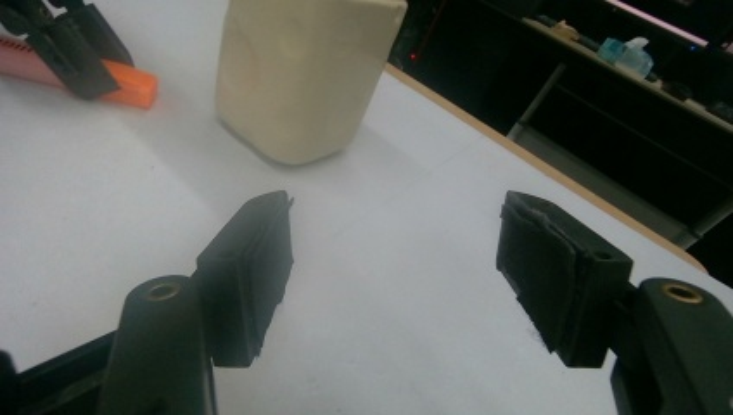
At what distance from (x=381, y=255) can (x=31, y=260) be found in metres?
0.155

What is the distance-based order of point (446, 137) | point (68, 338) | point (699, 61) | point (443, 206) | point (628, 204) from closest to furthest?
point (68, 338), point (443, 206), point (446, 137), point (699, 61), point (628, 204)

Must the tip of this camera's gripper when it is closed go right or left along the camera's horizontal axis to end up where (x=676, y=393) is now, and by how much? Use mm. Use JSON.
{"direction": "right", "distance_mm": 33}

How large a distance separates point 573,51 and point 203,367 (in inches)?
45.34

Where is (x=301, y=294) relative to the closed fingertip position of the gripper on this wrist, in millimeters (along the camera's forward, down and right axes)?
(64, 32, -39)

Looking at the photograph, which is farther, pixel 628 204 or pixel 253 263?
pixel 628 204

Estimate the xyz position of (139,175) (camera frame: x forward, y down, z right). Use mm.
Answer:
(193, -17, -117)

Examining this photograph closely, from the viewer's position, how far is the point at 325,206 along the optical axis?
23.0 centimetres

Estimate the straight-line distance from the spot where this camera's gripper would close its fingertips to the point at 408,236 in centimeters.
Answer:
12.9

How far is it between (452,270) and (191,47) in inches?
11.19

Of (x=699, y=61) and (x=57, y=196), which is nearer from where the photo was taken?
(x=57, y=196)

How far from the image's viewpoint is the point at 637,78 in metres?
1.030

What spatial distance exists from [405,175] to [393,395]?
0.566 feet

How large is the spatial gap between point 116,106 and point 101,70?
0.024 meters

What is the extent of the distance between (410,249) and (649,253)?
0.266 meters

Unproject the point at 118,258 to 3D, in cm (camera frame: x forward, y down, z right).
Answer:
(15.5, 2.1, -10.3)

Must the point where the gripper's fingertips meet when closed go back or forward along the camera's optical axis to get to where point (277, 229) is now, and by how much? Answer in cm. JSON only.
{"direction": "back", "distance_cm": 2.4}

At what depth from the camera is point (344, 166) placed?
0.271 m

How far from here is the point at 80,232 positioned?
0.158m

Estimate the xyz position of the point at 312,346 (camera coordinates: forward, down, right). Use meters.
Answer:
(0.158, 0.058, -0.022)

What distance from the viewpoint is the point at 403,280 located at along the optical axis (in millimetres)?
207

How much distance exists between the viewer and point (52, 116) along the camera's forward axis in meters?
0.201

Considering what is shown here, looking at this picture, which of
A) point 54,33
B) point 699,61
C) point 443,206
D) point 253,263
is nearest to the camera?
point 253,263

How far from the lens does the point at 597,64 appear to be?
0.951 meters

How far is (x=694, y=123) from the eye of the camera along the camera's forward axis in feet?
2.875

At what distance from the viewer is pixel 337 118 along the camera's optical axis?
23.4 cm

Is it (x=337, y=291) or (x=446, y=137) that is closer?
(x=337, y=291)
